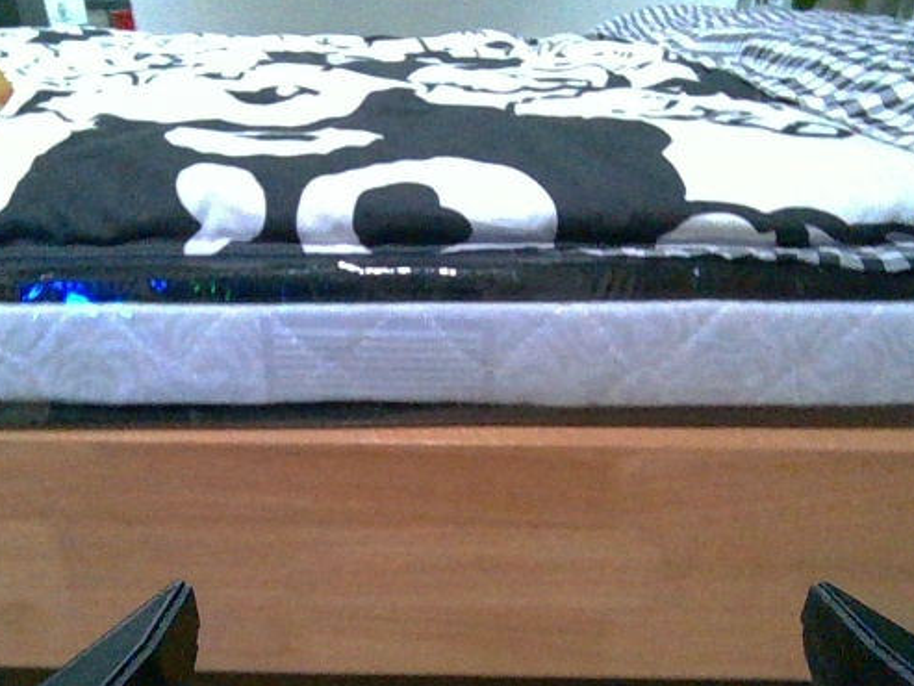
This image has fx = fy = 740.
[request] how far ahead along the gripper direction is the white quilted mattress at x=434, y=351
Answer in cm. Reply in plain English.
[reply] Along the gripper's pointing direction, the white quilted mattress at x=434, y=351 lies ahead of the fingertips by 25.3 cm.
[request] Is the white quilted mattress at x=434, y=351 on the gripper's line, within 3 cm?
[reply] nope
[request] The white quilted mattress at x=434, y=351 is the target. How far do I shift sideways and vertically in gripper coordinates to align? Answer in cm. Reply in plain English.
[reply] In the tool frame, pointing the fingers straight at the white quilted mattress at x=434, y=351 calls for a shift of 0.8 cm left and 6.9 cm down.
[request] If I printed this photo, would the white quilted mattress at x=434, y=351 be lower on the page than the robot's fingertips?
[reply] Nope.
